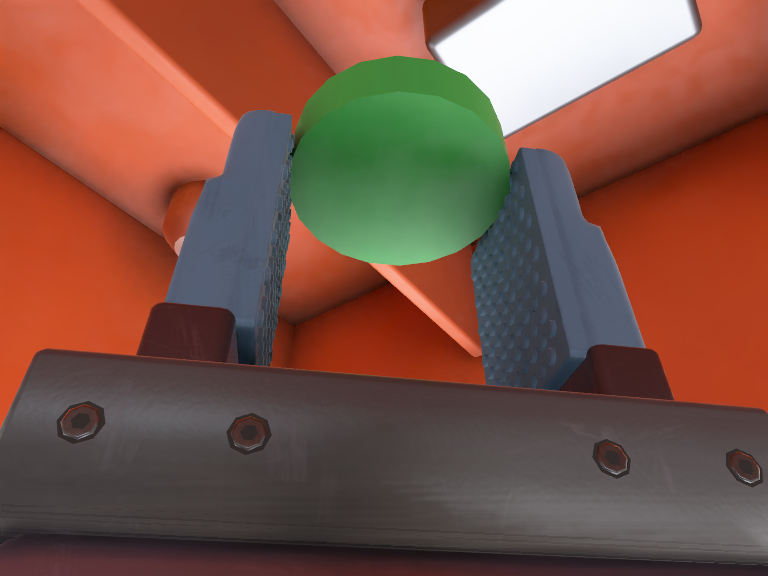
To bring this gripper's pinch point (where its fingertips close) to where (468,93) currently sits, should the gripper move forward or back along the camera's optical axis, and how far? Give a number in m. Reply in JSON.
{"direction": "back", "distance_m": 0.020}

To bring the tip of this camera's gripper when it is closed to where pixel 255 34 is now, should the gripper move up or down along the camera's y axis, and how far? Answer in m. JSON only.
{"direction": "up", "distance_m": 0.106}

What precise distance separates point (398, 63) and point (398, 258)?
4.6 cm

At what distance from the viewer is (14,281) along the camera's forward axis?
0.347m

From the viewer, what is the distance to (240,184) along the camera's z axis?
96 millimetres

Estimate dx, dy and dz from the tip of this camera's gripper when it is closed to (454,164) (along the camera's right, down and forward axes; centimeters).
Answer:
(1.2, -0.4, -1.4)

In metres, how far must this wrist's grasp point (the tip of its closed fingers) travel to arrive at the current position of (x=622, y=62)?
0.224

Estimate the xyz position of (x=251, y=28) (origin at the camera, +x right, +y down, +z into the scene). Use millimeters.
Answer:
(-66, -130, 279)

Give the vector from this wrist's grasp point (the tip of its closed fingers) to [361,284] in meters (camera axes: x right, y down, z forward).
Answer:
(-0.023, 0.018, 0.384)

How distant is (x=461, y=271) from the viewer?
404 mm

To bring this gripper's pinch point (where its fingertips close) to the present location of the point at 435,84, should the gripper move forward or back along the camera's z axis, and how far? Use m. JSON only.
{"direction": "back", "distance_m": 0.024}

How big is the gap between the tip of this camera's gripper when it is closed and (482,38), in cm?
19.0

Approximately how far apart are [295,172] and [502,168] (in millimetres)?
43

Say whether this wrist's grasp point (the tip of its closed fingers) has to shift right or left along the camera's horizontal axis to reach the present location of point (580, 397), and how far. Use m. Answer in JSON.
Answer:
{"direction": "right", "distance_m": 0.023}

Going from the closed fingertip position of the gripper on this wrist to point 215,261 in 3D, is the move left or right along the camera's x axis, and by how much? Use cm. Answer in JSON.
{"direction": "left", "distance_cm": 2.8}

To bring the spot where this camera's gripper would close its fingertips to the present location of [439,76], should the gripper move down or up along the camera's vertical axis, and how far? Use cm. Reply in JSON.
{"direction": "up", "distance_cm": 2.0}

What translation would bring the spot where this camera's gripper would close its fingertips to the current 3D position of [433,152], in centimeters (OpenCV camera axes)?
(0.8, -0.6, -1.7)

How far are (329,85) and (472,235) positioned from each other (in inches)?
1.84

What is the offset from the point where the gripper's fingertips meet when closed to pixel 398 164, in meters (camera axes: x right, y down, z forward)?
(0.001, -0.004, -0.014)

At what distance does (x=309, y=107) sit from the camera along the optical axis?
115 millimetres
